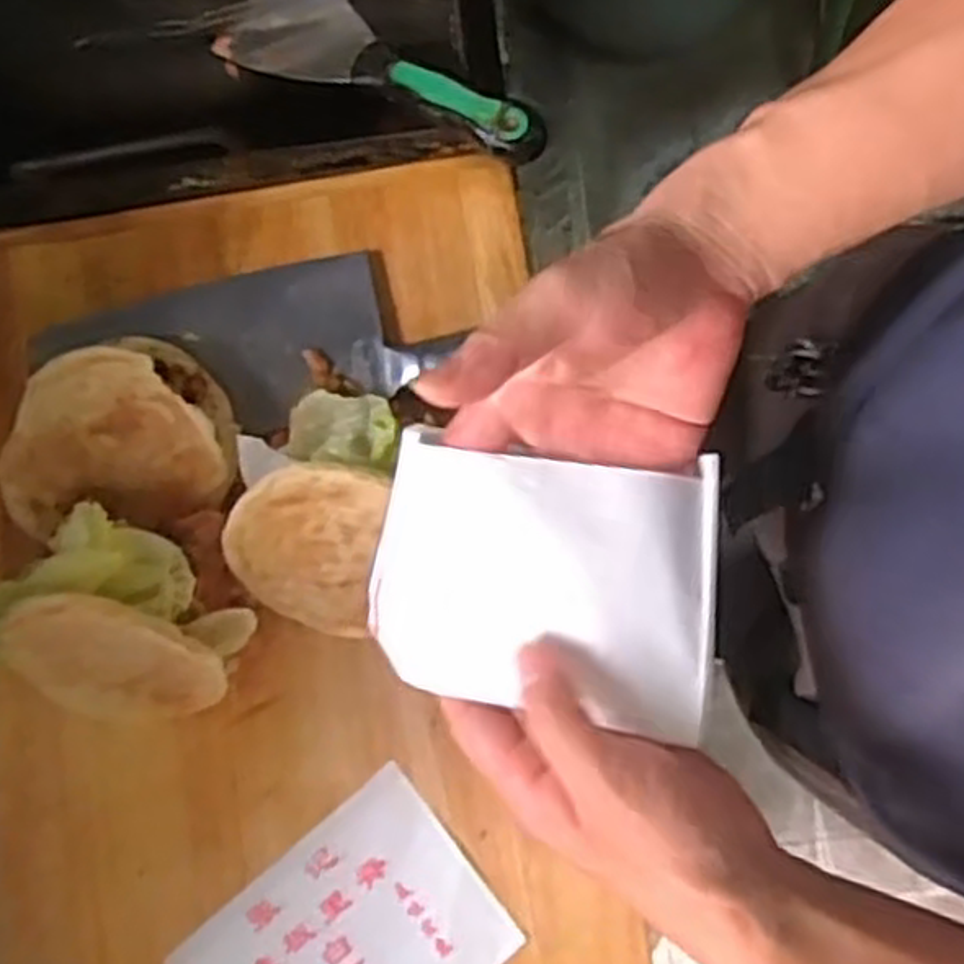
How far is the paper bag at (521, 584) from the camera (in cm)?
42.7
